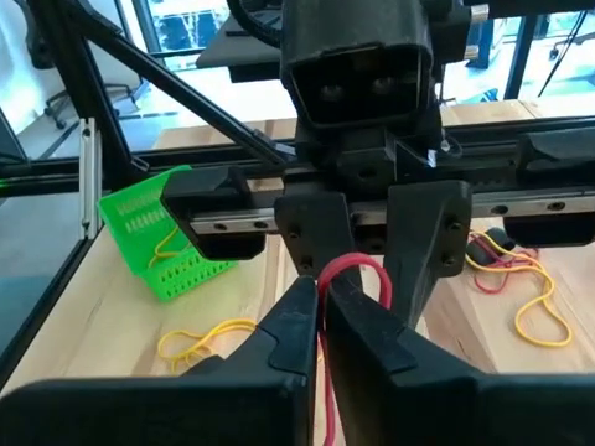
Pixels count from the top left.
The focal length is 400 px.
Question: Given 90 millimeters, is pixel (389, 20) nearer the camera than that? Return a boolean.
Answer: false

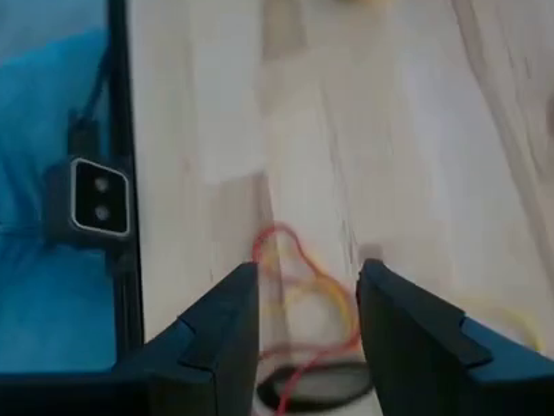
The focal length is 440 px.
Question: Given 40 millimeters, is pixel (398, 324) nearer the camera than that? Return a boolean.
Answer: false

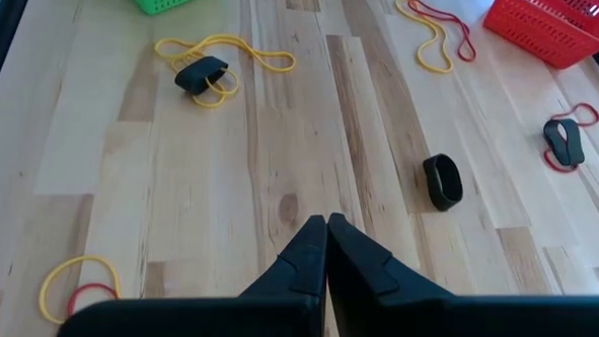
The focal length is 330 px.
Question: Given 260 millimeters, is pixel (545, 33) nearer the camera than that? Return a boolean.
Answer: false

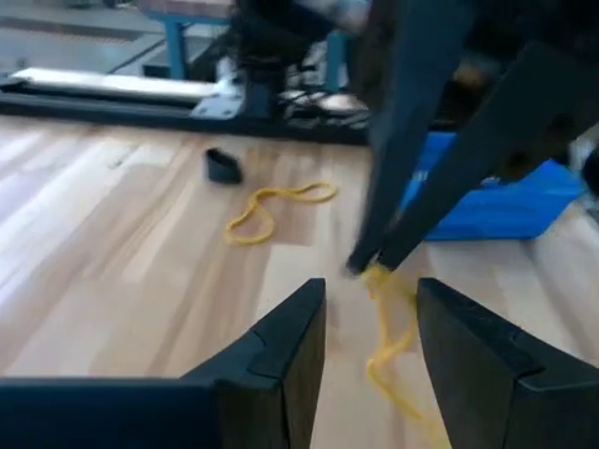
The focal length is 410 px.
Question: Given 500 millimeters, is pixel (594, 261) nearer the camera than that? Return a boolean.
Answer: true

